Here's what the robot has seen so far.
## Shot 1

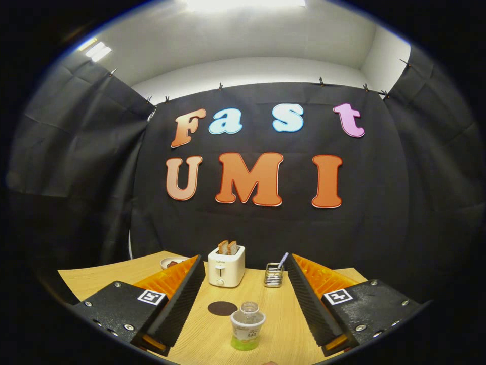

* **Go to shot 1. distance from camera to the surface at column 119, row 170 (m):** 0.993
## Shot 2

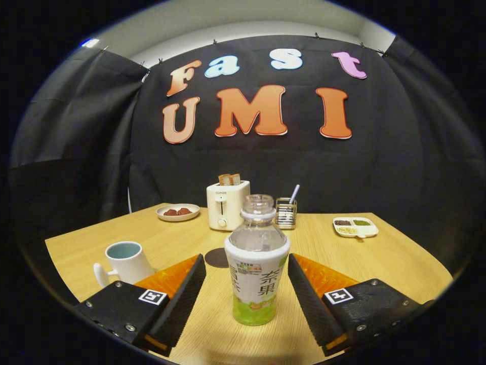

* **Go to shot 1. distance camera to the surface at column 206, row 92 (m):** 1.183
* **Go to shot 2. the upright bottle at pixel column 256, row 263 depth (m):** 0.111
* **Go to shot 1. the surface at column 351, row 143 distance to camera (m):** 0.725
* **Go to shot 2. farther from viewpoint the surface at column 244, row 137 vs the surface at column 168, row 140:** surface at column 168, row 140
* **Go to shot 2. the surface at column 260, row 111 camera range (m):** 0.683
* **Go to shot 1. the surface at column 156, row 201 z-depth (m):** 1.013
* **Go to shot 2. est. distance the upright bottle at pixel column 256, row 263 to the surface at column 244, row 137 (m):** 0.682
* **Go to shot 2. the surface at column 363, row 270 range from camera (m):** 0.203
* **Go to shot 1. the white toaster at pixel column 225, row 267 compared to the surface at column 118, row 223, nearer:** white toaster at pixel column 225, row 267
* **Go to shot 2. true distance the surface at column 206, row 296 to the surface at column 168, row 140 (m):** 0.932
